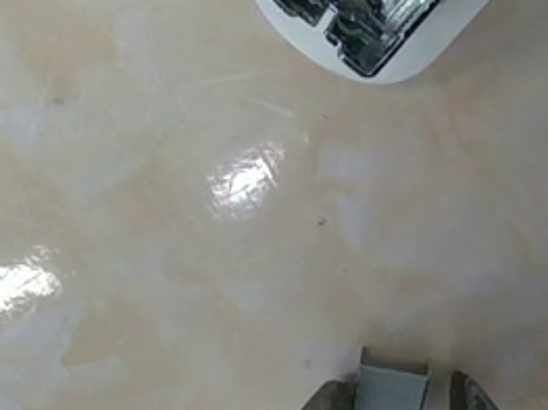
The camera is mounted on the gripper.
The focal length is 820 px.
1. So how far away from us is the surface at (432, 196) in this picture?
[A] 7.9 cm
[B] 12.8 cm
[C] 4.9 cm
[D] 3.0 cm
[B] 12.8 cm
2. So how far away from us is the surface at (26, 59) in this picture?
[A] 13.2 cm
[B] 23.8 cm
[A] 13.2 cm
3. So how far away from us is the surface at (84, 375) in this picture?
[A] 7.3 cm
[B] 15.9 cm
[C] 34.6 cm
[D] 75.2 cm
[B] 15.9 cm
4. So how far away from us is the surface at (161, 342) in this picture?
[A] 4.6 cm
[B] 8.4 cm
[C] 15.2 cm
[D] 27.6 cm
[C] 15.2 cm
